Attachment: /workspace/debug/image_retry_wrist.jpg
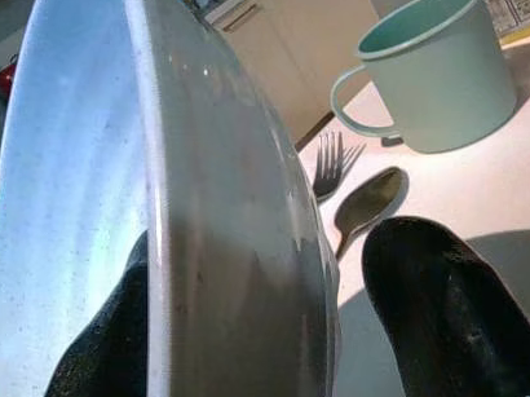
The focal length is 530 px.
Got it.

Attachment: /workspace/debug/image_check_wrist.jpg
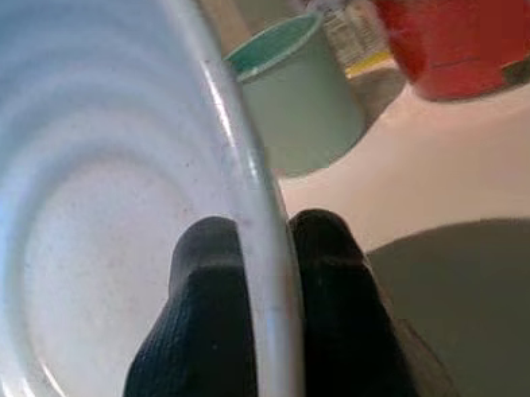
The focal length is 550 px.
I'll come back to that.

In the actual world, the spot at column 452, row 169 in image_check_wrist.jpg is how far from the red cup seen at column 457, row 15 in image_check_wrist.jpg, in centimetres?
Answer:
approx. 8.4 centimeters
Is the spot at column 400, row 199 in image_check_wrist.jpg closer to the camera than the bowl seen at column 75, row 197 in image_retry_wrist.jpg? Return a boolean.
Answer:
false
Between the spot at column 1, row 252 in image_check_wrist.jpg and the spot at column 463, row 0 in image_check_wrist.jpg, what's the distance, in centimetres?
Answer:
approx. 25.8 centimeters
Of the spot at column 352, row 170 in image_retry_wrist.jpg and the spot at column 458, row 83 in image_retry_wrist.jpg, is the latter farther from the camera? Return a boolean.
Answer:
false
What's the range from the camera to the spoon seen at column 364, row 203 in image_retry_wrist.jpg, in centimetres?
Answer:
approx. 34.2 centimeters
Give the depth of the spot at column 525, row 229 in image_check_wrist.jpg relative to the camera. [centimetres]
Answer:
approx. 23.1 centimeters
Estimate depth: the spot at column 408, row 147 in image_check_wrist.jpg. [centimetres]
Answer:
approx. 33.0 centimeters
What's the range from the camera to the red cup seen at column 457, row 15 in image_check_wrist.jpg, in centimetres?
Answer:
approx. 29.9 centimeters
